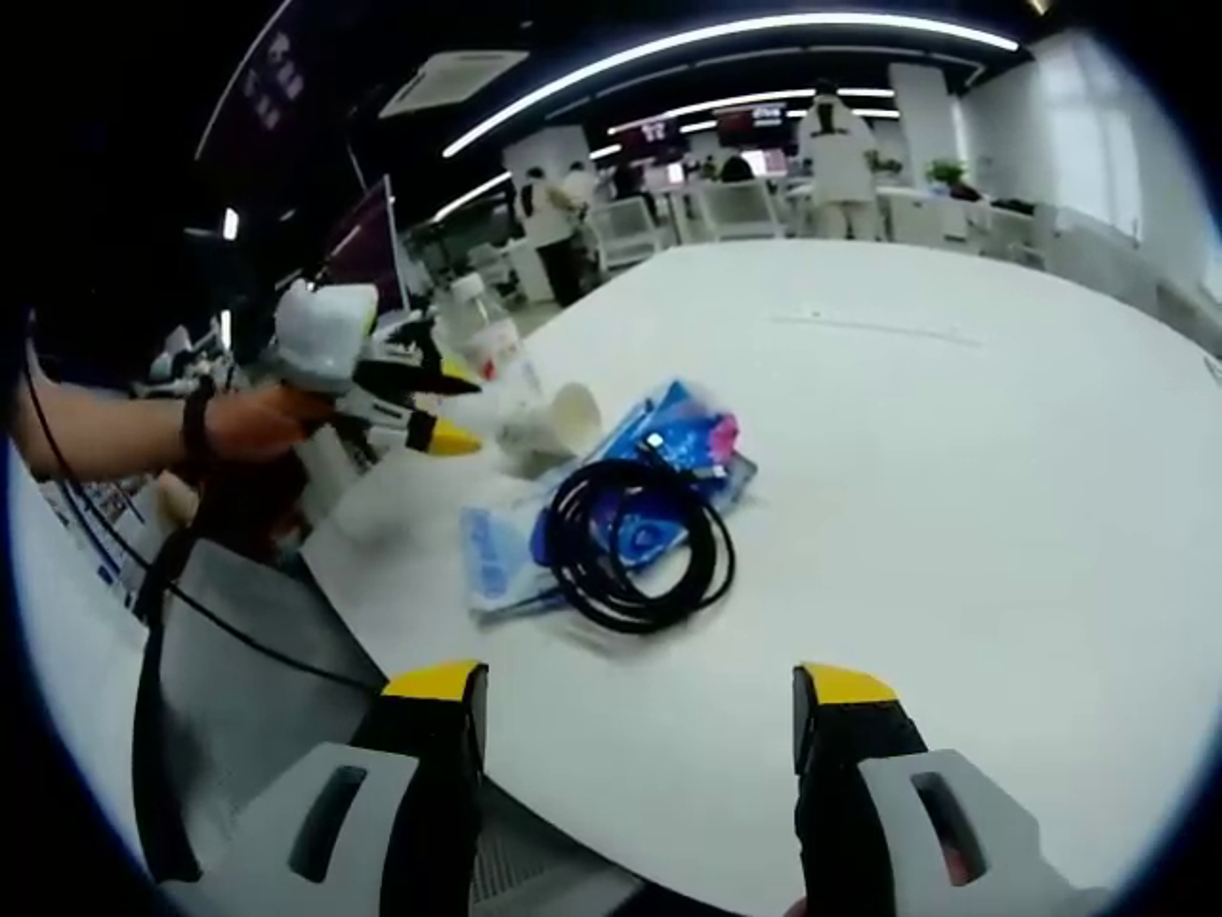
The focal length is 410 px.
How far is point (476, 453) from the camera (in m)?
0.436
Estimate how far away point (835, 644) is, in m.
0.183
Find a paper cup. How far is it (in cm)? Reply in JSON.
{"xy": [562, 428], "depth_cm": 34.2}
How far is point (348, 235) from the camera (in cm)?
50.9
